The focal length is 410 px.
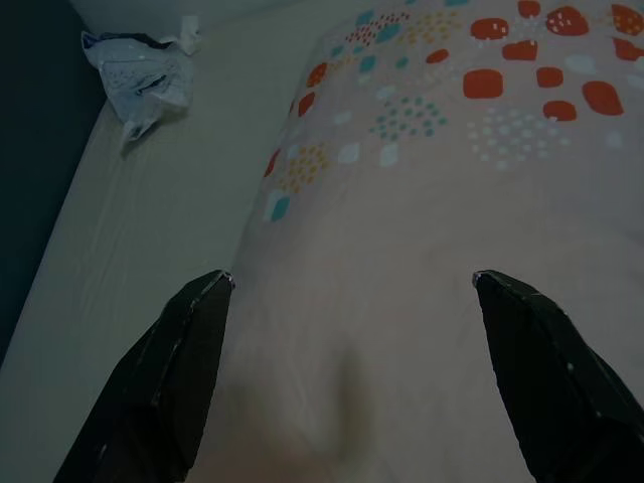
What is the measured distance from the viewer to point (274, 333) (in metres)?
0.278

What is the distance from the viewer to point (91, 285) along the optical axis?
1.886 ft

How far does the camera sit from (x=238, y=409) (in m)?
0.264

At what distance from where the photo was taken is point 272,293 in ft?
0.977

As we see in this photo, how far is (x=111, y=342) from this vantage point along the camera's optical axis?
50.8 cm

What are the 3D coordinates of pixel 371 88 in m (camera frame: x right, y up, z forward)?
(0.045, 0.143, 0.390)

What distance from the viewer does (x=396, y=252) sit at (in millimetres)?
278

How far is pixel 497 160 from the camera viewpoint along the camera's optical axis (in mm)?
294

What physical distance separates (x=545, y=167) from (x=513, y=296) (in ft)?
0.738

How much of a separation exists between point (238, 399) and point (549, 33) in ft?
1.238

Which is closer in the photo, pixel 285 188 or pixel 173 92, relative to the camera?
pixel 285 188

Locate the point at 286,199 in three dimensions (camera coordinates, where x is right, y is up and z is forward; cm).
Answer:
(-3.2, 3.5, 36.0)

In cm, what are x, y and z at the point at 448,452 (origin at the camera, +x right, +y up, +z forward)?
(6.2, -10.6, 20.9)

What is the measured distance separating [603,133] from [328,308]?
224 millimetres

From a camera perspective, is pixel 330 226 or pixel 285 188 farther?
pixel 285 188

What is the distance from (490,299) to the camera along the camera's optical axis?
0.344 ft

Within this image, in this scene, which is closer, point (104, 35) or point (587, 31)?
point (587, 31)

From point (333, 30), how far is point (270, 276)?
0.358m

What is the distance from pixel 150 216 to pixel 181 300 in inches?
22.80

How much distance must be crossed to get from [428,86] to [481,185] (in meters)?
0.118

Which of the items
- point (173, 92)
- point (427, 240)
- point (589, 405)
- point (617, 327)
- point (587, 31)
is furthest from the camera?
point (173, 92)

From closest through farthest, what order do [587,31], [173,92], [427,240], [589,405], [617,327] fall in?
[589,405] < [617,327] < [427,240] < [587,31] < [173,92]

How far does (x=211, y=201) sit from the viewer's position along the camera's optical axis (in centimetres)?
59.2
